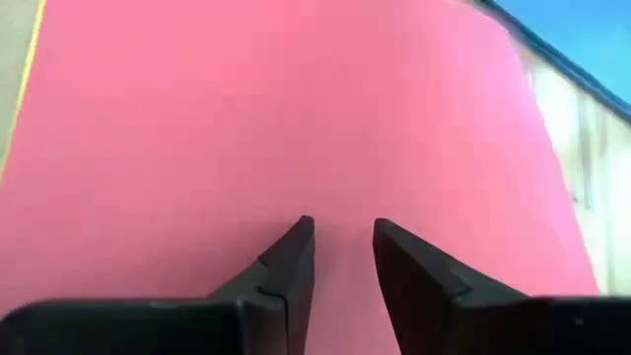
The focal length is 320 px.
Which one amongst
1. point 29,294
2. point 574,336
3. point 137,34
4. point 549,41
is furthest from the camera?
point 549,41

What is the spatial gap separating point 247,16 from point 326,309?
0.106 metres

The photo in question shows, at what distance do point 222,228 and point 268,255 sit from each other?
1.21 inches

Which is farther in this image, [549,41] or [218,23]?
[549,41]

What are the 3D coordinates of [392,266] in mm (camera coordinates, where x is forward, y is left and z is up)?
(85, -20, -23)

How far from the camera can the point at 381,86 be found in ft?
0.417

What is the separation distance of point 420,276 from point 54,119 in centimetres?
10.3

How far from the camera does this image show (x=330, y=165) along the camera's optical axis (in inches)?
4.51

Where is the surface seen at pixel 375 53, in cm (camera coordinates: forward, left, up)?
(12.9, -2.3, 5.1)

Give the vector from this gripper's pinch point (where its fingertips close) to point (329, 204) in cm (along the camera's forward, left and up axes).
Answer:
(0.2, 0.6, 1.1)

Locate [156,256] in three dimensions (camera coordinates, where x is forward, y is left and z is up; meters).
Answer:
(0.092, 0.047, -0.022)

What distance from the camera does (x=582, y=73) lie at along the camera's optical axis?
181 mm

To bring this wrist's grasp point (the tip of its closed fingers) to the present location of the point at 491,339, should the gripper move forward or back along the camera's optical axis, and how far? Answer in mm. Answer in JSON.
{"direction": "back", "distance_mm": 62}

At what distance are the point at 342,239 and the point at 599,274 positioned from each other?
0.133 metres

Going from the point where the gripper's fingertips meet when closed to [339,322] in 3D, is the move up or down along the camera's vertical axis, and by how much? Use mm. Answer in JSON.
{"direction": "down", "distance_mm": 29}

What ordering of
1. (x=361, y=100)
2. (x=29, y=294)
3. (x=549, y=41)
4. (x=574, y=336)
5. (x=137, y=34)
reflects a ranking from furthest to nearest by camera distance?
(x=549, y=41) > (x=361, y=100) > (x=137, y=34) > (x=29, y=294) > (x=574, y=336)

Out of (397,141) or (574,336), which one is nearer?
(574,336)

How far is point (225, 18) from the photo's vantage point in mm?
110

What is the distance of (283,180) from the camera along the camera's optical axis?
0.108 meters

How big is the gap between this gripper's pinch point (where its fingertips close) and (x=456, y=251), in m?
0.049

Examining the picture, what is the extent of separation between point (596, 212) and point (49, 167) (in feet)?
0.739

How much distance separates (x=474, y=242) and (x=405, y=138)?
2.01 inches

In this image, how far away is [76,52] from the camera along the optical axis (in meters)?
0.092

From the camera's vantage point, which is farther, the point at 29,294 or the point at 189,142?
the point at 189,142

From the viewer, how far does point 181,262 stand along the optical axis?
0.094 meters

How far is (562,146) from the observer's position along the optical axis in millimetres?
160

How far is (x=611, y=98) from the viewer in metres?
0.186
